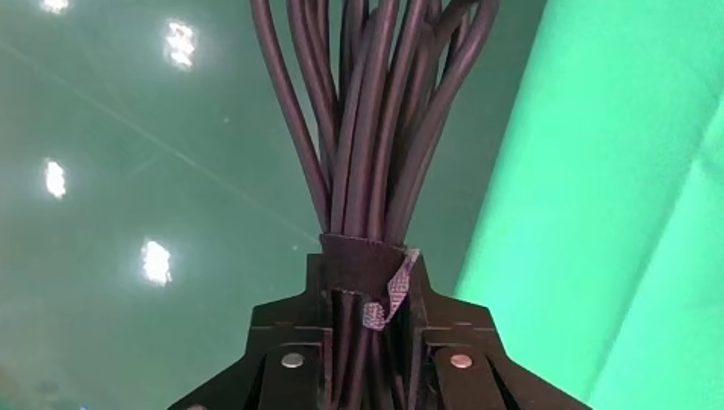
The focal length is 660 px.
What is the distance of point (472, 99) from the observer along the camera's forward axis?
1.545ft

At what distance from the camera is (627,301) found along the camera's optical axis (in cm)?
42.7

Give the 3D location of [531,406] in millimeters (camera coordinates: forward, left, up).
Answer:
(109, -28, -34)

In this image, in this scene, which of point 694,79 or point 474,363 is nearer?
point 474,363

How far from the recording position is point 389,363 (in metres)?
0.148

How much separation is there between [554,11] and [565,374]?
0.796 feet

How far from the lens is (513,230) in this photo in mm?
469

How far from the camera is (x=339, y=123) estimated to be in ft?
0.489

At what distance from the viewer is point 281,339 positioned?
12.8 centimetres

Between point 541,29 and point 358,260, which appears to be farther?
point 541,29

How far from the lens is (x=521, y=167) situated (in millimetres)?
458

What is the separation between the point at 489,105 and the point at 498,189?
0.058m

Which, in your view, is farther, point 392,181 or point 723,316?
point 723,316

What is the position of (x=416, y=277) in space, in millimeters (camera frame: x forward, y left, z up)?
(149, -12, -16)

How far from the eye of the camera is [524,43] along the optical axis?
0.440 m

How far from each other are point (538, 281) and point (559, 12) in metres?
0.176

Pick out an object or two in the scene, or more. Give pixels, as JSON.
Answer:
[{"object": "data cable", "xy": [369, 90]}]

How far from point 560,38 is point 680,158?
0.103m
